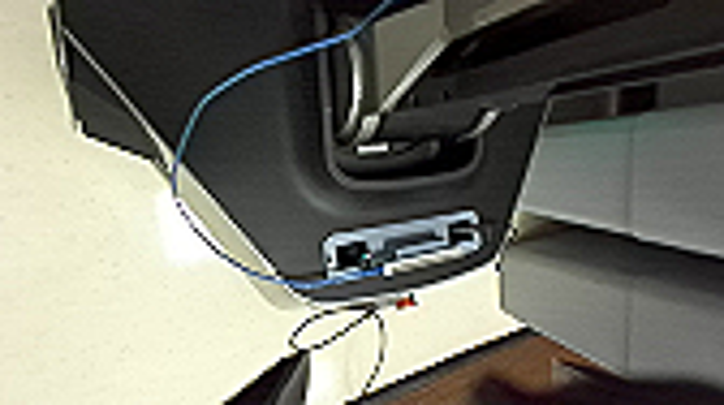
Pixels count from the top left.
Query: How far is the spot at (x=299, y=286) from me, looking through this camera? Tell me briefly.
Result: Looks like 16.4 inches.
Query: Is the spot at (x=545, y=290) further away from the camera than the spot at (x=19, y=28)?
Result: Yes.
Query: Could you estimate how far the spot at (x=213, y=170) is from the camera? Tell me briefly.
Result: 15.1 inches or so.
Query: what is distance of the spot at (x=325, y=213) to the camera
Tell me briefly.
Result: Approximately 16.9 inches.
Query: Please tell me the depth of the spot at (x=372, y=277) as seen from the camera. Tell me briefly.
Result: It's 17.8 inches away.
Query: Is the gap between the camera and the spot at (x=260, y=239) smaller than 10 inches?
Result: No.
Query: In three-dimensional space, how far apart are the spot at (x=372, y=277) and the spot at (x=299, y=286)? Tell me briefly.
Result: Best guess: 3.4 inches.
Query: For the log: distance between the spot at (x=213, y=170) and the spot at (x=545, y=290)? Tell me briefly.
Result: The distance is about 32.1 inches.
